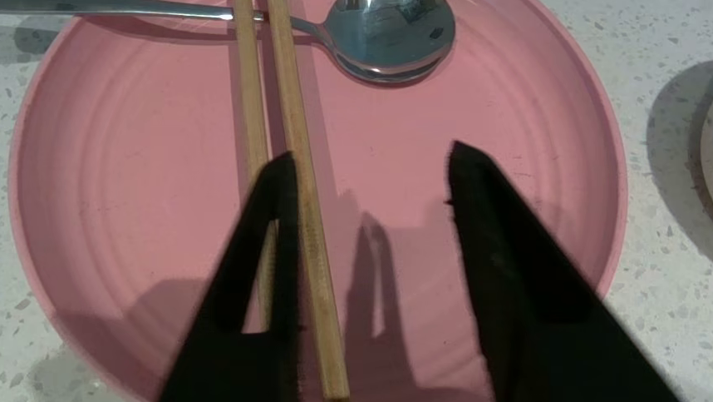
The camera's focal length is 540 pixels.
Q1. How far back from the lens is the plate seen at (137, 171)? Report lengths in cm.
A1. It's about 19.5 centimetres away.

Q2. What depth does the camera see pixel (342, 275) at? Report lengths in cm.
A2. 19.2 centimetres from the camera.

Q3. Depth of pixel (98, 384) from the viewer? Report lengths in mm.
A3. Roughly 166 millimetres.

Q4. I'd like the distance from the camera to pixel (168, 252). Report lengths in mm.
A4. Depth: 188 millimetres.

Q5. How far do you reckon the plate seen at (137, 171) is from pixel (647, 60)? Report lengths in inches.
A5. ~8.8 inches

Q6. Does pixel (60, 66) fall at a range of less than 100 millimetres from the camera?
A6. no

